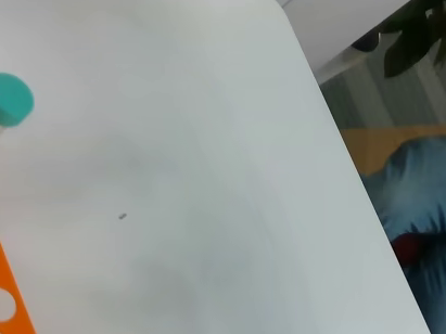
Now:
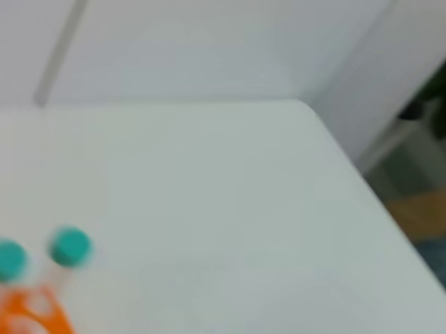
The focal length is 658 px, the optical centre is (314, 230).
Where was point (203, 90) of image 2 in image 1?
out of view
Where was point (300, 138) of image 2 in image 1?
[263, 38]
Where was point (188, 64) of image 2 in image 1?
out of view
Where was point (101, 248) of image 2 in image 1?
[27, 113]
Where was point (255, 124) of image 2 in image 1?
[218, 9]
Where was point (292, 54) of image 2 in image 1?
out of view
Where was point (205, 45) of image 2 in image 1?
out of view
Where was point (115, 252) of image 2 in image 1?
[43, 120]
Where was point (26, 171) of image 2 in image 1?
out of view
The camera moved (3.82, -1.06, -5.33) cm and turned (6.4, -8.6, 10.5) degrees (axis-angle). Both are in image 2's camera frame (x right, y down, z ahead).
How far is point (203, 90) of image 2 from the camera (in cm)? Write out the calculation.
In image 1: out of view, so can't triangulate
Estimated depth ≈ 65.6 cm
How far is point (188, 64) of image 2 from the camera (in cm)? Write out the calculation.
In image 1: out of view, so can't triangulate
Estimated depth ≈ 60.9 cm
